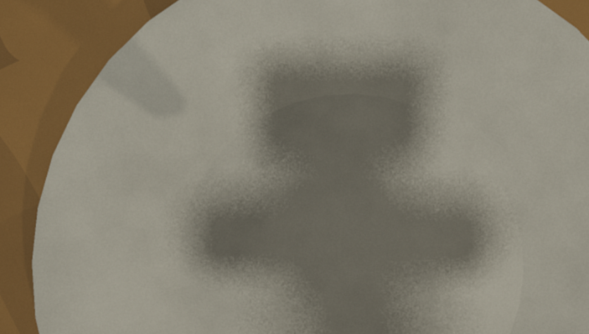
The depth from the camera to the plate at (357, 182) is 19 cm.
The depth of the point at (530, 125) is 18 cm.
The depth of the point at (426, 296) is 19 cm.
